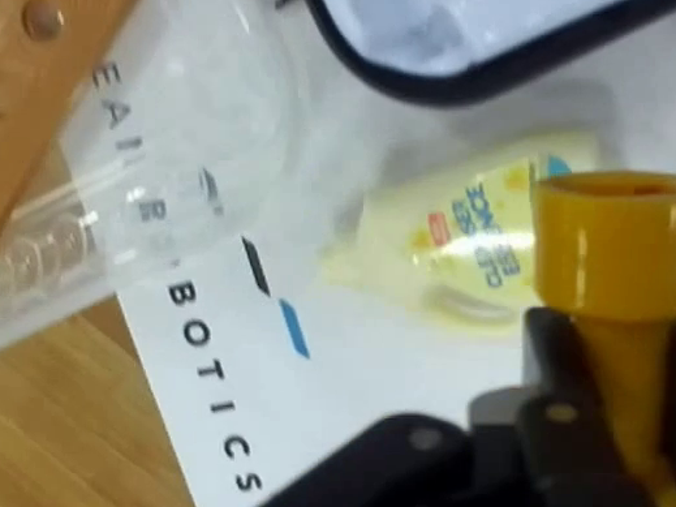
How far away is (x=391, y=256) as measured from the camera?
0.298 metres

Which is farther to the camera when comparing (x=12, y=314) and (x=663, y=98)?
(x=12, y=314)

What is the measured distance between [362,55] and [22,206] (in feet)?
0.501

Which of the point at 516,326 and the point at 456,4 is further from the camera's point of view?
the point at 516,326

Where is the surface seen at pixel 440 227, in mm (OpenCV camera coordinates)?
(31, -8, 288)

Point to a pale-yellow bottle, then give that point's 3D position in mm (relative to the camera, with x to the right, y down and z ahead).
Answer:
(459, 230), at (37, -7, 286)

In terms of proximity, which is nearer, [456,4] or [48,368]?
[456,4]

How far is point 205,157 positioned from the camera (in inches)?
13.22

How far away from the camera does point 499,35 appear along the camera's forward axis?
0.803ft

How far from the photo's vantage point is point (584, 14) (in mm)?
238

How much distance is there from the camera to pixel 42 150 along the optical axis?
1.109 feet

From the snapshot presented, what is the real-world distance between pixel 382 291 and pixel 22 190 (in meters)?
0.133

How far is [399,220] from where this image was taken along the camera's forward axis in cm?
29.4

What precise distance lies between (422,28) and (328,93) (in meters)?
0.069

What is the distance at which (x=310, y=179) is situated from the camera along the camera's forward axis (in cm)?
32.8

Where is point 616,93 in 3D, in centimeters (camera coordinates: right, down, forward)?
(8.6, -5.0, 28.7)

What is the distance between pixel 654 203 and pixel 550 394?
0.123 ft

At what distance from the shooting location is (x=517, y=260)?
0.282 m
